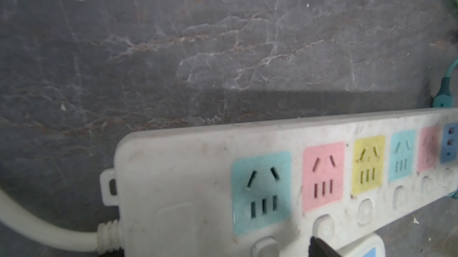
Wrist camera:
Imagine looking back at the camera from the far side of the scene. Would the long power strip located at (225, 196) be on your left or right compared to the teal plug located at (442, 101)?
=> Right.
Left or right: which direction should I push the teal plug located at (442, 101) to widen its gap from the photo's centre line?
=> Right.
